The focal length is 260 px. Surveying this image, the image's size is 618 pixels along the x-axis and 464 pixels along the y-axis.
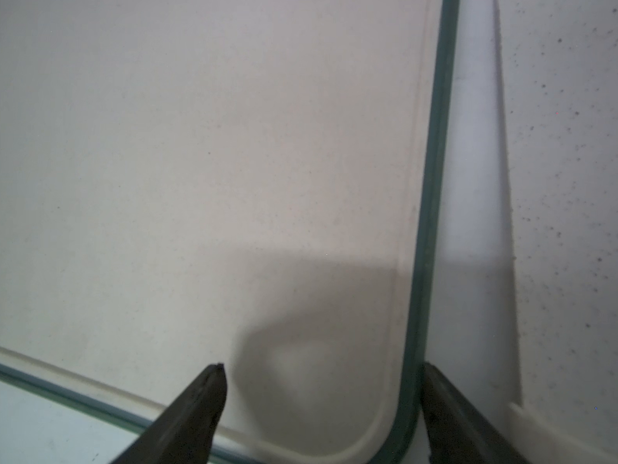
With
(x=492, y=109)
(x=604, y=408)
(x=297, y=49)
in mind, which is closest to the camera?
(x=604, y=408)

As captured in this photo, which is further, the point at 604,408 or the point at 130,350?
the point at 130,350

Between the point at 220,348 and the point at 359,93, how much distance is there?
4.56 inches

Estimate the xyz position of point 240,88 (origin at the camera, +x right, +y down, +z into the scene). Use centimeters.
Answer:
(-3.3, -6.5, 12.7)

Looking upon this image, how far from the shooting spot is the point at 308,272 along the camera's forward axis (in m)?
0.10

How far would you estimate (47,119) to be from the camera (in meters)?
0.15

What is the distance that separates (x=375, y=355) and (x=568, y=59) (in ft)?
0.42

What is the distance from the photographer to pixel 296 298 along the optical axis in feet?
0.34

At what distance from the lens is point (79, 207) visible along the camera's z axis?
0.446ft

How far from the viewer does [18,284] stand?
0.14m

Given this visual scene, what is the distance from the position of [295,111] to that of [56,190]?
0.14 meters

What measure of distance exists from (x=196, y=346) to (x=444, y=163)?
0.12 meters

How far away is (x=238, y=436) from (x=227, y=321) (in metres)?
0.04

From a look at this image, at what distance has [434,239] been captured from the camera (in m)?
0.10

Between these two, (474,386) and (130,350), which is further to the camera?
(130,350)

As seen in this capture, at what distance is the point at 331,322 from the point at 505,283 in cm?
6.4

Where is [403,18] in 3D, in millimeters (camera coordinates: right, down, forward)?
(41, -87, 114)

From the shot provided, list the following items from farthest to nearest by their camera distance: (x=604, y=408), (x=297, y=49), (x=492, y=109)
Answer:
(x=297, y=49) → (x=492, y=109) → (x=604, y=408)

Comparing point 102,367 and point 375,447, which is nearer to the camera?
point 375,447

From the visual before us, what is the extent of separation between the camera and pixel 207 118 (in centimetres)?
12.8

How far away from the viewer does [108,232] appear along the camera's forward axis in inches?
5.09

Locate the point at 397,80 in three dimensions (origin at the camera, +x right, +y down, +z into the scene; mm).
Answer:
(37, -59, 109)

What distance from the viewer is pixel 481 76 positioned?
10.5cm
